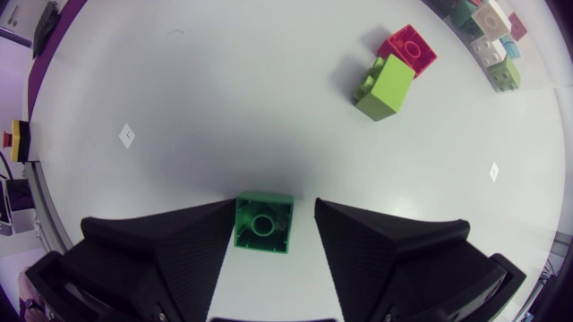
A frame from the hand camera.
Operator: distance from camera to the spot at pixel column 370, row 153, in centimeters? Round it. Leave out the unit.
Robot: 13
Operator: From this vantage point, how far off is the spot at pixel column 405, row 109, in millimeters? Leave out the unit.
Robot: 124
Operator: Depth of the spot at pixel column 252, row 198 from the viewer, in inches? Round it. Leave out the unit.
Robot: 4
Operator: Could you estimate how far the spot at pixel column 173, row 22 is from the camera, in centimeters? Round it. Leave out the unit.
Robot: 14
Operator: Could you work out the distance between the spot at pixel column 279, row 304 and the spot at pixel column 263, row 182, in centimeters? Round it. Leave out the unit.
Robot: 10
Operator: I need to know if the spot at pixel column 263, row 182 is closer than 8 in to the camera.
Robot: yes
